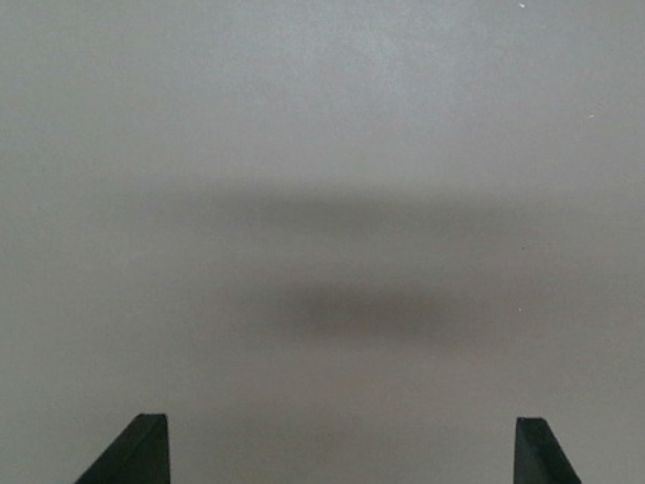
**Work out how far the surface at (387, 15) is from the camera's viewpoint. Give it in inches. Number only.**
16.8

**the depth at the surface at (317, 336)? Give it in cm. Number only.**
48.4

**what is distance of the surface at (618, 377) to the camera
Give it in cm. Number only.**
47.0

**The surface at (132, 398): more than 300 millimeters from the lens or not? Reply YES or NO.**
YES

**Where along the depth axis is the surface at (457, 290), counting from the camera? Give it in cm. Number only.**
46.7

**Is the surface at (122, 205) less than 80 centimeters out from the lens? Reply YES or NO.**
YES

